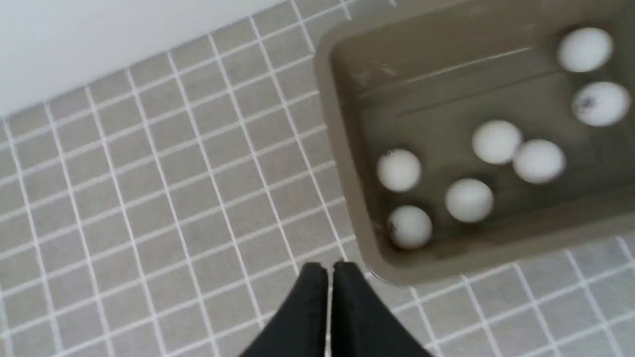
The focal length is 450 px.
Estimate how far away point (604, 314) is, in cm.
39.5
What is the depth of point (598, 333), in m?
0.392
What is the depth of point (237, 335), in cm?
41.7
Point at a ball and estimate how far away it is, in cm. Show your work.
Pixel: (468, 195)
Edges: (445, 200), (493, 200)
Size in the image = 493 - 445 = 48 px
Physical size ~ 4.1 cm
Distance from the camera = focal length * physical size / size in the image = 450 * 4.1 / 48 = 38.4 cm
